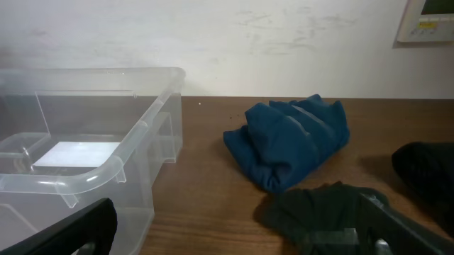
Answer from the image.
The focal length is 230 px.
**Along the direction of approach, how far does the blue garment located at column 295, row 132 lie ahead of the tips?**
about 8.0 inches

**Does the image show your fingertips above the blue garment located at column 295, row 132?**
no

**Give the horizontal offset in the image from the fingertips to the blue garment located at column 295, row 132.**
right by 3.6 inches

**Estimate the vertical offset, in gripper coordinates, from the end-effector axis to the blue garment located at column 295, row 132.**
down by 2.4 inches

